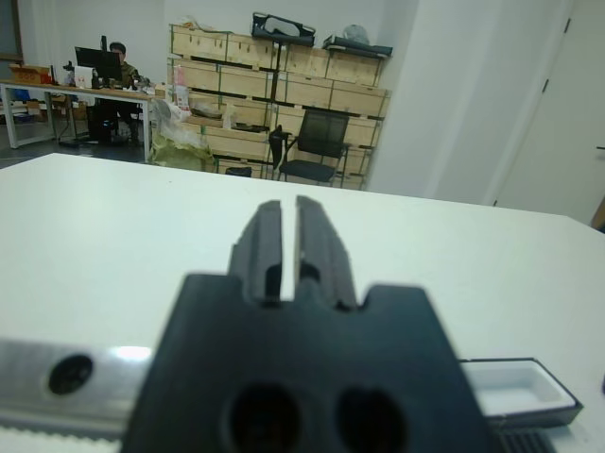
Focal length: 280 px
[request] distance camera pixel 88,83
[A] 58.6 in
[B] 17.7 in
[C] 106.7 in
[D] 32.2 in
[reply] C
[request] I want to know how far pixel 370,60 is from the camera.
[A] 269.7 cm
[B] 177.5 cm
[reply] A
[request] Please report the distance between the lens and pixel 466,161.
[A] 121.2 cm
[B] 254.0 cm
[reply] B
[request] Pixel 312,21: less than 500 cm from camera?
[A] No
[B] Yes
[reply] B
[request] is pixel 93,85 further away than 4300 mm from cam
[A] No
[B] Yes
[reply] A
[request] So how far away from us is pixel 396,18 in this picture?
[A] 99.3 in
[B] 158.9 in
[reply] A
